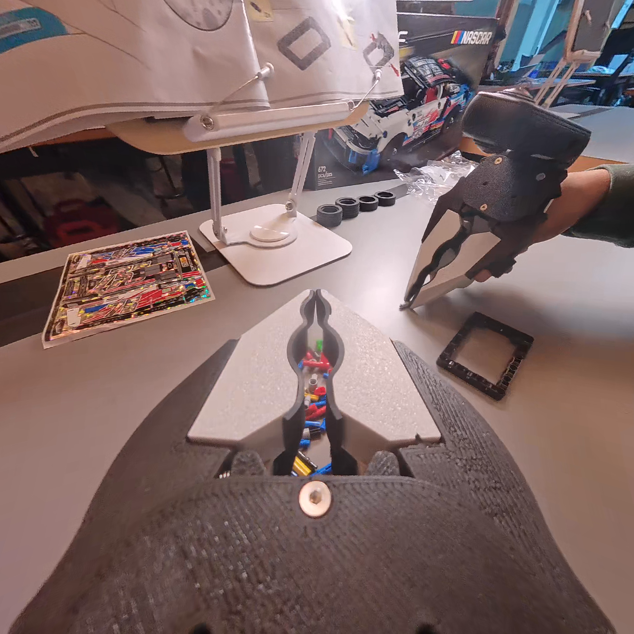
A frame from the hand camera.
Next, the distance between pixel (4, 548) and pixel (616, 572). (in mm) Approximately 338 millimetres
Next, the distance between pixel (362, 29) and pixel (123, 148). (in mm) Approximately 1647 millimetres
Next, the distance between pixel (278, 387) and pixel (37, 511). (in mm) Approximately 206 millimetres
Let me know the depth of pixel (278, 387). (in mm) Approximately 78 millimetres
